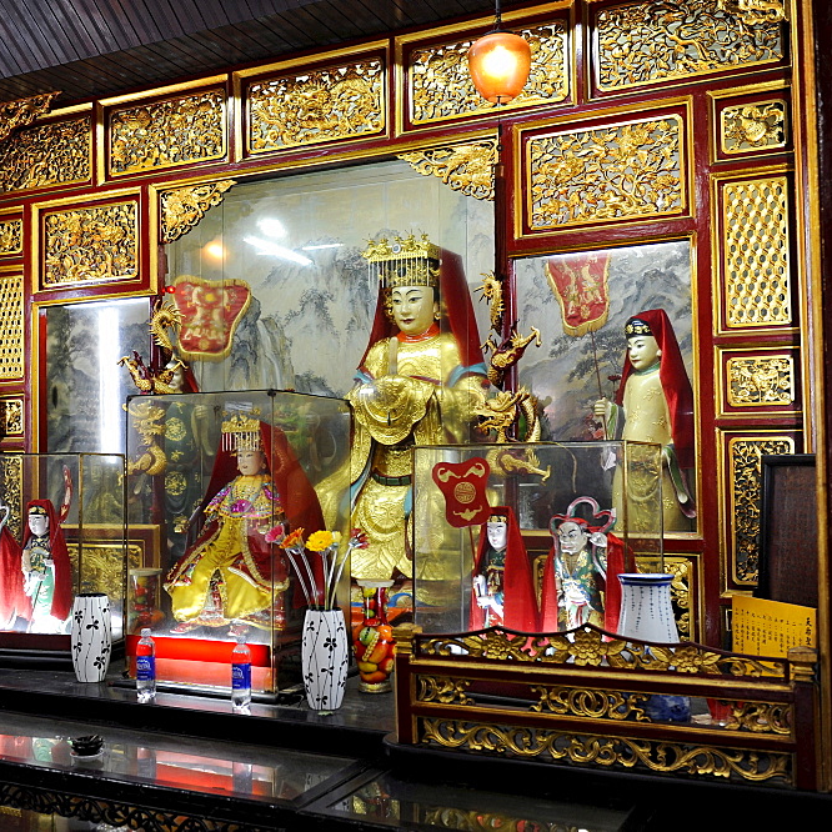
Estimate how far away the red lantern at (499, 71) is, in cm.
371.1
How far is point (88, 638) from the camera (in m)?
3.928
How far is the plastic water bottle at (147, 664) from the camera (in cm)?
368.8
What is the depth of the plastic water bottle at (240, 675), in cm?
349.0
